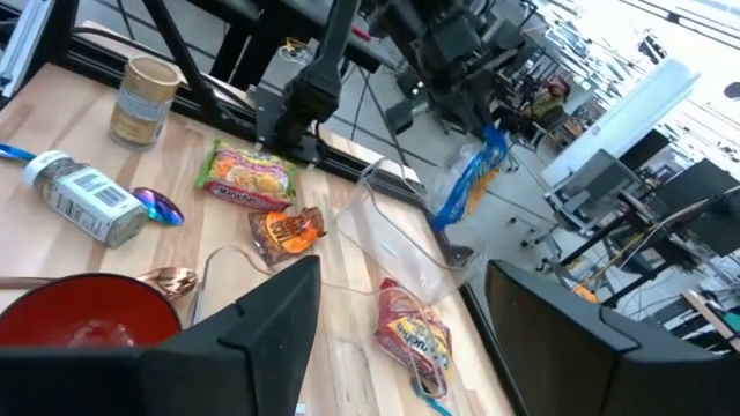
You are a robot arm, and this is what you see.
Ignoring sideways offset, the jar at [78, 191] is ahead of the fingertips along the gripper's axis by 10 inches.
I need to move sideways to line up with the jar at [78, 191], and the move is 12 inches left.
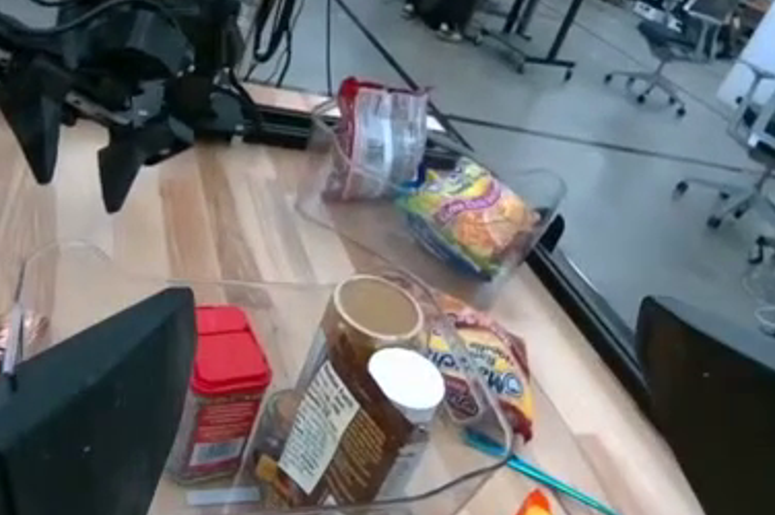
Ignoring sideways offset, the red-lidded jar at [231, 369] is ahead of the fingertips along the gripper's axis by 9 inches.
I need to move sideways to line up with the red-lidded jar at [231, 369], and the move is 3 inches left.
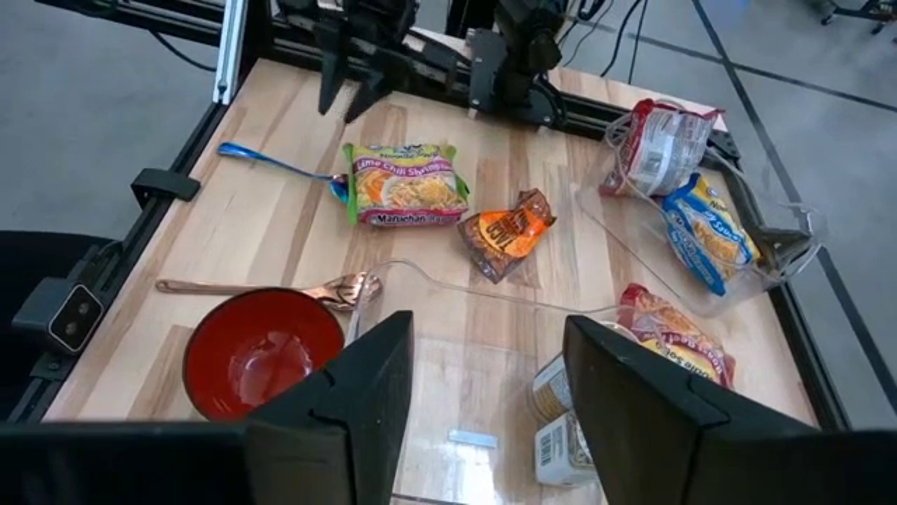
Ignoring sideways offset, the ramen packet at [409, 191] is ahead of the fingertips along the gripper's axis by 15 inches.
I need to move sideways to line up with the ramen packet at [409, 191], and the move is 2 inches left.
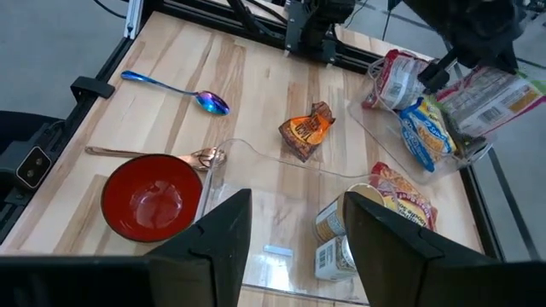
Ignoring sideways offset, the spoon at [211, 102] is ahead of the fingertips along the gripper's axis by 16 inches.
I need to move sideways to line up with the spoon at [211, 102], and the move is 5 inches left.
